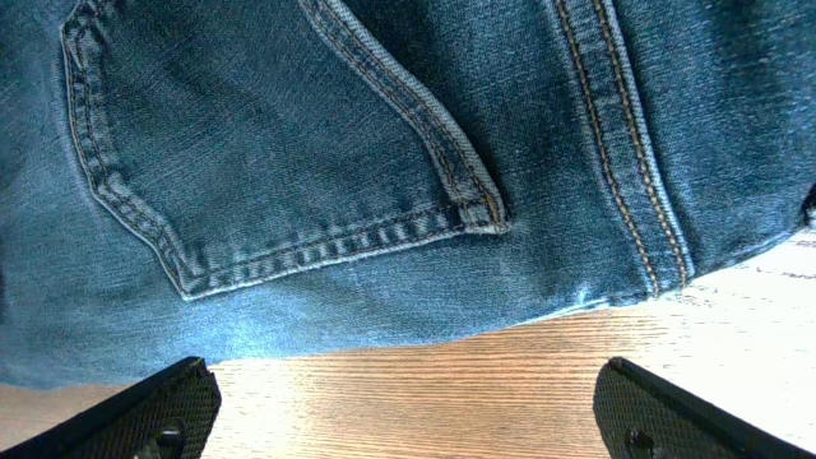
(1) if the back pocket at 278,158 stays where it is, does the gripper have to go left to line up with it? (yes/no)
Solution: yes
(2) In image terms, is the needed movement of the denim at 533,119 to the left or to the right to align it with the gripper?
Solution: left
